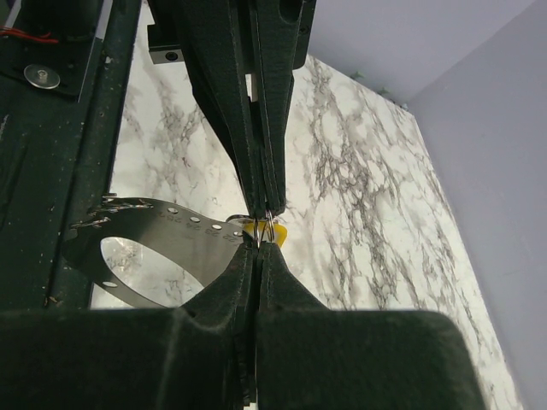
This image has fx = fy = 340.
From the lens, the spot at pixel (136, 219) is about 149mm away.
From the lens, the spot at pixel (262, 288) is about 91mm away.
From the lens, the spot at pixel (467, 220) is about 742mm away.
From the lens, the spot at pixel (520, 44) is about 717mm away.
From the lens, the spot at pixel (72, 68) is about 358mm away.
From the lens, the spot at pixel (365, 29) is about 732mm away.
